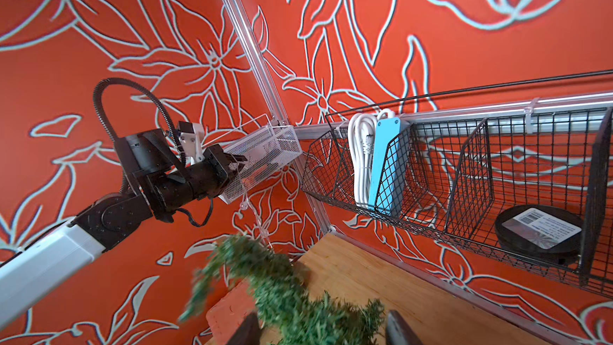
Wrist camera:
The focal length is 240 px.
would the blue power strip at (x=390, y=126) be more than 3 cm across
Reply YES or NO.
YES
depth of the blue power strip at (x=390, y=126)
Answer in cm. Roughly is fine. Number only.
40
